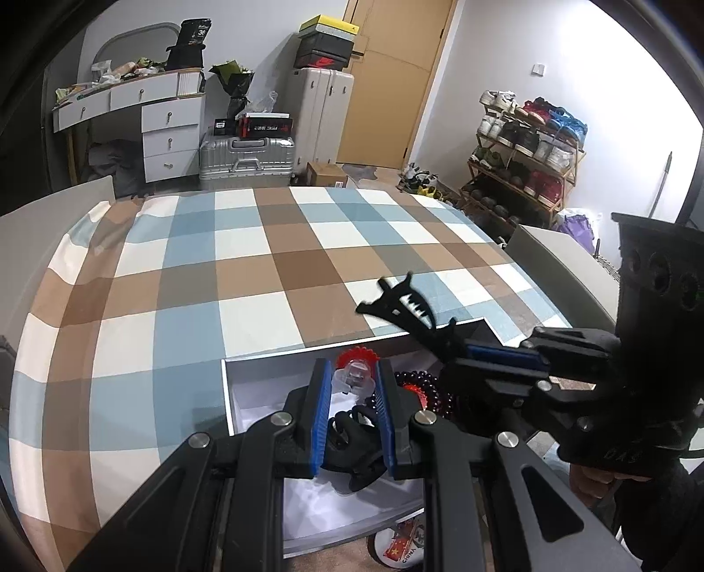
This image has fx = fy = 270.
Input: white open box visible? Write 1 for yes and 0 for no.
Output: 1
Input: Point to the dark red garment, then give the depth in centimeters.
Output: There isn't a dark red garment in this view.
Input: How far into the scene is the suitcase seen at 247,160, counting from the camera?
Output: 110.1 cm
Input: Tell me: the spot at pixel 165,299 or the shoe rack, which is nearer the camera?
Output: the spot at pixel 165,299
